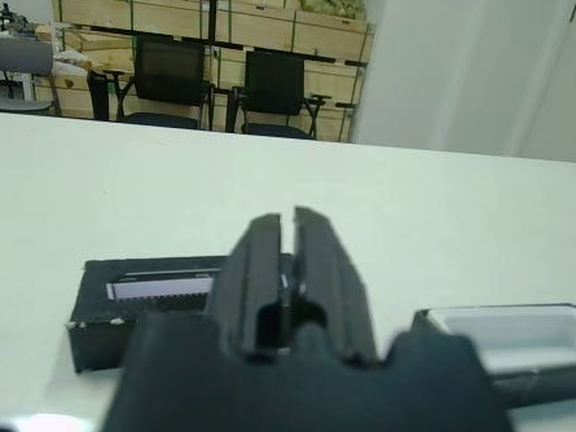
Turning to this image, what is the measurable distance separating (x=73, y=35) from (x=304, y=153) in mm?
2803

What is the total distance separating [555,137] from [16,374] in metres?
3.072

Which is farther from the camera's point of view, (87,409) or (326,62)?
(326,62)

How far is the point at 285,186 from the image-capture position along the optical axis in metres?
0.430

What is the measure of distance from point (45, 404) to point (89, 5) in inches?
124.63

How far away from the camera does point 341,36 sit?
108.57 inches

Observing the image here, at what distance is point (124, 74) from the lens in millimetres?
2697

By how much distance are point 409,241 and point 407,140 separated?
2.654 meters

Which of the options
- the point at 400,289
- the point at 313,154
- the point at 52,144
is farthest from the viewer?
the point at 313,154

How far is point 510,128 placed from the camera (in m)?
2.790

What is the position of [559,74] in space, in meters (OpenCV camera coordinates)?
(1.748, -0.907, 2.571)

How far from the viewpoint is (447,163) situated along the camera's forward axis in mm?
651

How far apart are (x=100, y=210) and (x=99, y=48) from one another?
2904 mm

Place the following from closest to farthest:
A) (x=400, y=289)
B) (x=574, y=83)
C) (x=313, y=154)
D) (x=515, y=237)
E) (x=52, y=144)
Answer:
(x=400, y=289) → (x=515, y=237) → (x=52, y=144) → (x=313, y=154) → (x=574, y=83)

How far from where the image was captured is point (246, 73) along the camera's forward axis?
8.146 feet

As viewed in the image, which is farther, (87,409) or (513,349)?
(513,349)

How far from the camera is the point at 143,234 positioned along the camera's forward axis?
0.277 metres

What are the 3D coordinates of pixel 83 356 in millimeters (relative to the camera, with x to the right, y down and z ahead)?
(-84, 57, 150)

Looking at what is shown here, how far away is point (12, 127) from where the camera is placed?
20.50 inches

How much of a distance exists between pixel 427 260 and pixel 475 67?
2.807 meters

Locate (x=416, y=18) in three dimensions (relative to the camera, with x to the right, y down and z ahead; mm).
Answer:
(808, -1240, 2561)

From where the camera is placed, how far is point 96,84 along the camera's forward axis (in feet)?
7.572

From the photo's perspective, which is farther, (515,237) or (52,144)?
(52,144)
